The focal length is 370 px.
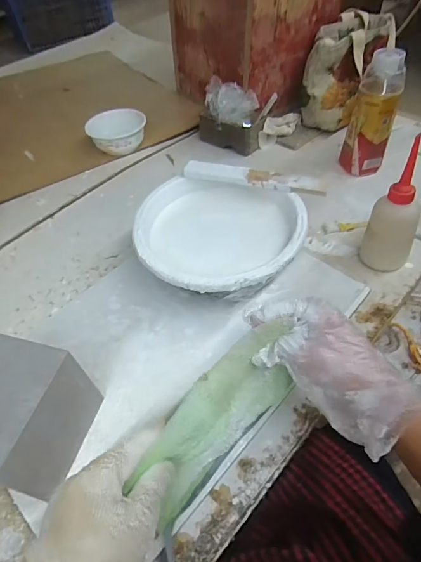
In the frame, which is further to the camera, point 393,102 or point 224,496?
point 393,102

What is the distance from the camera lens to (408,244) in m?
0.48

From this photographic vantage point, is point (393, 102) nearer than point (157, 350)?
No

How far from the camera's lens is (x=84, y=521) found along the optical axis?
24.9 centimetres

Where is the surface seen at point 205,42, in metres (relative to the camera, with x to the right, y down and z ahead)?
(-0.010, -0.478, 0.731)

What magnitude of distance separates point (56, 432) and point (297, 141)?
0.67 meters

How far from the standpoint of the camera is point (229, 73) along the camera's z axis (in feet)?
2.41

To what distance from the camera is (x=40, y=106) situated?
0.89 metres

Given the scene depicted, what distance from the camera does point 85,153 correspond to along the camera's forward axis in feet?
2.45

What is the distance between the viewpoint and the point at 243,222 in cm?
50.8

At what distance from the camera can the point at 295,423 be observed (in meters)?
0.39

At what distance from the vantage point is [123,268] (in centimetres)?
53.9

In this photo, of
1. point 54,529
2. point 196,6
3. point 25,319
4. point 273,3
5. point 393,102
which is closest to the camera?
point 54,529

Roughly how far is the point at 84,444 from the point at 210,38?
0.74m

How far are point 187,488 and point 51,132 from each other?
0.77 metres

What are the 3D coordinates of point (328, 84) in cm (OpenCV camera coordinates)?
(23.1, -38.4, 71.5)

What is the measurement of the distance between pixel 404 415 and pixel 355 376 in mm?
44

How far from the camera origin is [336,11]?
2.417ft

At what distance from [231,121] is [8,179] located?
0.44m

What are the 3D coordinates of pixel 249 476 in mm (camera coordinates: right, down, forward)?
(39, 193, 362)

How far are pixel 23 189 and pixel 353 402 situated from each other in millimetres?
654

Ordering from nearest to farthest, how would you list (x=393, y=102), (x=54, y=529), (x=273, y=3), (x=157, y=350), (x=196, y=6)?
1. (x=54, y=529)
2. (x=157, y=350)
3. (x=393, y=102)
4. (x=273, y=3)
5. (x=196, y=6)

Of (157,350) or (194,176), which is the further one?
(194,176)
